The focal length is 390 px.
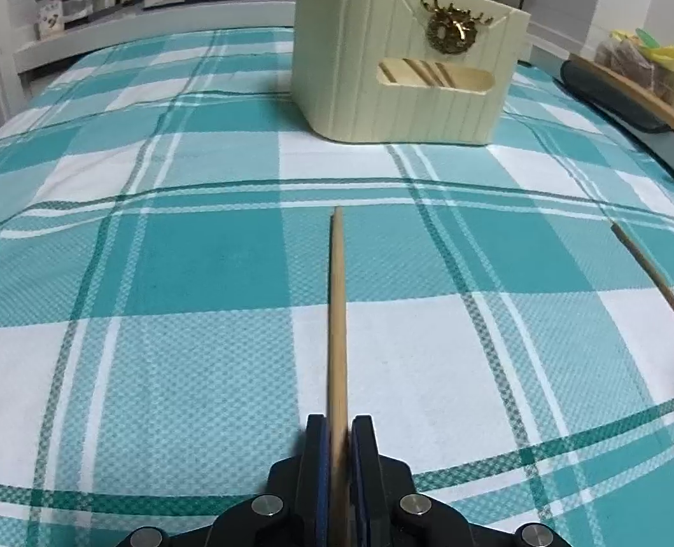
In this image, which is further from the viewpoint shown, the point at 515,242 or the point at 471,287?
the point at 515,242

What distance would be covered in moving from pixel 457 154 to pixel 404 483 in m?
0.26

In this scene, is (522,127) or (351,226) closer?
(351,226)

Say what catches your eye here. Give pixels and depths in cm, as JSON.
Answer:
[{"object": "gold emblem", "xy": [451, 30], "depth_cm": 22.2}, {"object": "teal-and-white checked cloth", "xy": [85, 263], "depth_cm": 16.9}, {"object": "light wooden chopstick", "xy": [338, 315], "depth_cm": 15.8}, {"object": "cream utensil holder", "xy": [403, 73], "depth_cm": 24.4}]

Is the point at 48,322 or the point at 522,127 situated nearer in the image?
the point at 48,322

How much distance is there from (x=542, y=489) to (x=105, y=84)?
21.70 inches

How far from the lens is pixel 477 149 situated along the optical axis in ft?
0.99

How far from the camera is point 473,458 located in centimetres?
11.9

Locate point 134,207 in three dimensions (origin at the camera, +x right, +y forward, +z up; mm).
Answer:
(-115, 202, 41)

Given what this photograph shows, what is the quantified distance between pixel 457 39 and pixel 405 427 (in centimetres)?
24.6

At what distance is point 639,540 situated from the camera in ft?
0.30

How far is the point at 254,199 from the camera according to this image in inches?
8.42

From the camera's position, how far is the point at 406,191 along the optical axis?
23.4 centimetres

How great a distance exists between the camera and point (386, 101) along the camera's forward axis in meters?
0.26

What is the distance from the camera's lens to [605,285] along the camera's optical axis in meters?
0.20

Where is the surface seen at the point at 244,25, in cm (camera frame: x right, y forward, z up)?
(-16.0, 58.3, 44.6)

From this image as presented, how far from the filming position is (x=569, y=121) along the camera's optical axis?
43.5 centimetres
